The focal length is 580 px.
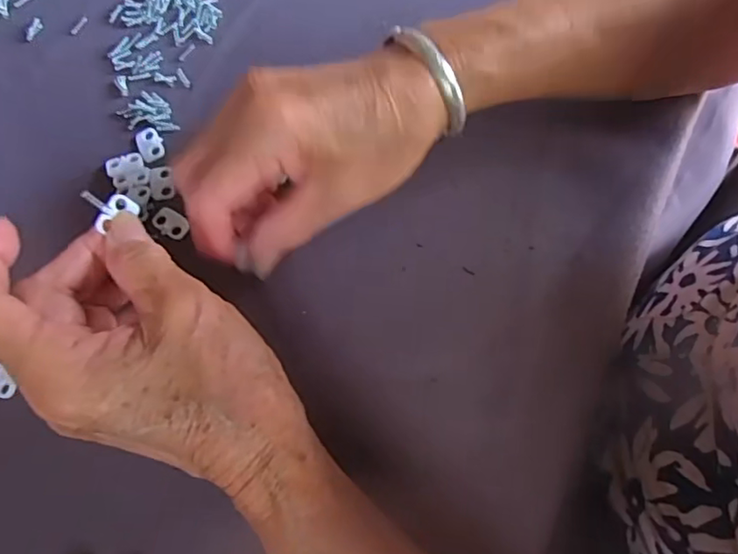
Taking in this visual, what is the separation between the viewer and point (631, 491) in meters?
0.32

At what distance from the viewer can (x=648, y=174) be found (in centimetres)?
31.1

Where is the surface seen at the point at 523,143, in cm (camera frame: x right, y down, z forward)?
(8.2, -7.1, 30.7)

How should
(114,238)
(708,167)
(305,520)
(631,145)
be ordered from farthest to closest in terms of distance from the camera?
1. (708,167)
2. (631,145)
3. (114,238)
4. (305,520)

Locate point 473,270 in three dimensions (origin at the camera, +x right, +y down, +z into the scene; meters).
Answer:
(0.054, -0.003, 0.298)

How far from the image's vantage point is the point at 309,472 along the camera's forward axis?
0.21 meters

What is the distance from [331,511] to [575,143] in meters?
0.23

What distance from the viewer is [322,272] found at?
11.52 inches

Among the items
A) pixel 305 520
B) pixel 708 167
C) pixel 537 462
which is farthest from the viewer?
pixel 708 167

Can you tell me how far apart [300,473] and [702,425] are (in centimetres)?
20.6

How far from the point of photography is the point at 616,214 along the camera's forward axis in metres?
0.30

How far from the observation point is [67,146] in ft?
1.05

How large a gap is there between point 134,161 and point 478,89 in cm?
18.1

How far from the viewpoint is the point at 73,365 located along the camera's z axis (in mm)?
195

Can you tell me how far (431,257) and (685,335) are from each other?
139mm

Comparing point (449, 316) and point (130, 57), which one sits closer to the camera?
point (449, 316)

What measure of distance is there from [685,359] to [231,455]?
0.760 feet

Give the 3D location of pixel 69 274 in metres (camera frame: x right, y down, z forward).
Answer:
(-0.117, -0.001, 0.232)

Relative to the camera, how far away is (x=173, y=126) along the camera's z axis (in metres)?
0.32

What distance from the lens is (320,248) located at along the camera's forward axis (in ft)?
0.96

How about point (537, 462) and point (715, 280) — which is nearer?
point (537, 462)

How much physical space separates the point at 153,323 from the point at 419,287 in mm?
133
